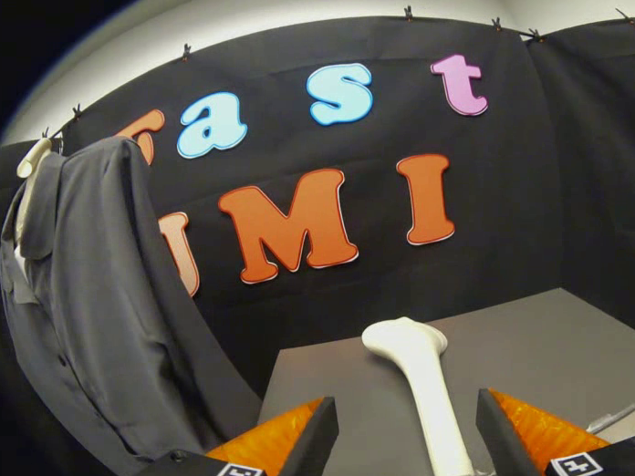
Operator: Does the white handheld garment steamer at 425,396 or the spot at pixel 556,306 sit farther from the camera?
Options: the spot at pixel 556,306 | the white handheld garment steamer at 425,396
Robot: the spot at pixel 556,306
